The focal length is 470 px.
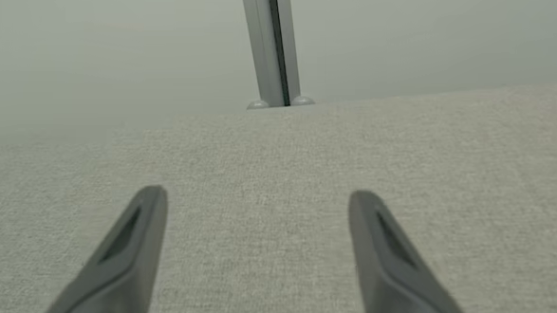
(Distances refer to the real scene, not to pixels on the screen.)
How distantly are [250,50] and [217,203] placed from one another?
0.45 meters

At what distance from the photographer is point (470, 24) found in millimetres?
638

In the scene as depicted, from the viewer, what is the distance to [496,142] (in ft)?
1.03

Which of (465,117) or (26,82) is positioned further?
(26,82)

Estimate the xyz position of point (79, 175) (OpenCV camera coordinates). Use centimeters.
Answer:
(-15.3, 1.5, 35.1)

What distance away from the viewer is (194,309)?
218mm

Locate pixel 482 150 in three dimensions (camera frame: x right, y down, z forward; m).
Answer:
(0.134, -0.004, 0.310)

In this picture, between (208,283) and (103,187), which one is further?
(103,187)

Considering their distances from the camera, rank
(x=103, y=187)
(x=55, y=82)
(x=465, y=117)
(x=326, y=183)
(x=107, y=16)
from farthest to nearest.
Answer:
(x=55, y=82) > (x=107, y=16) > (x=465, y=117) > (x=103, y=187) > (x=326, y=183)

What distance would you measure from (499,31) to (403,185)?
1.502 ft

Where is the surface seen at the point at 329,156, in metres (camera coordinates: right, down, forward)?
(0.035, -0.001, 0.327)

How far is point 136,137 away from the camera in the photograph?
1.332 feet

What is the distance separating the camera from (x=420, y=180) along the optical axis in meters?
0.28

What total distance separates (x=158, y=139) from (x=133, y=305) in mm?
325

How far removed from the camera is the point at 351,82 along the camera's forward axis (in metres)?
0.70

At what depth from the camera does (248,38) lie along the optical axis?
0.69m

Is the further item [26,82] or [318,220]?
[26,82]

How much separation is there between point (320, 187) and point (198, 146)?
0.12 meters

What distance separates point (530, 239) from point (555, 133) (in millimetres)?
120

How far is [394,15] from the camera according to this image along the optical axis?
64.5 cm

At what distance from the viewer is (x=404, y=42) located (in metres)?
0.66

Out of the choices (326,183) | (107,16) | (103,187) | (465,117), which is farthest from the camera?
(107,16)

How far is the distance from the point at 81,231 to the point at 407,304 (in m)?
0.25
